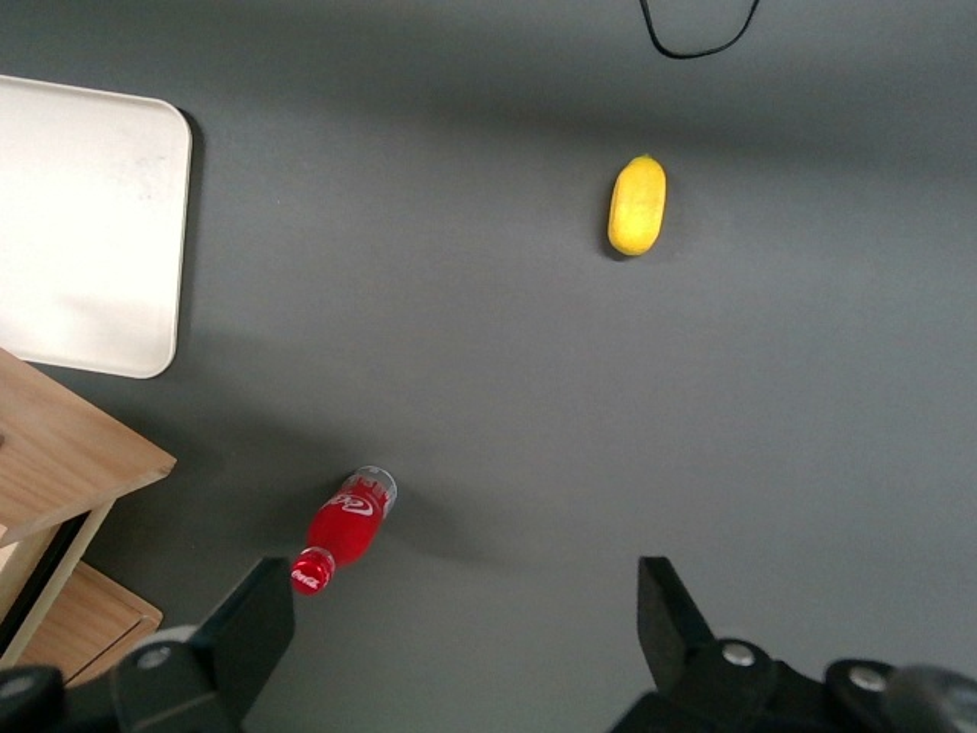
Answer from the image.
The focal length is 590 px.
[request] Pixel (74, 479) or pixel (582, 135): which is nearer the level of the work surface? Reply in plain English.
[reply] Of pixel (74, 479) and pixel (582, 135), pixel (582, 135) is lower.
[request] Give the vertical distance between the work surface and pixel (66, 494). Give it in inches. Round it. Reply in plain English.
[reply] Measured up from the work surface, pixel (66, 494) is at 10 inches.
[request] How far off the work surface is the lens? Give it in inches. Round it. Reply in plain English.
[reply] The lens's height over the work surface is 23 inches.
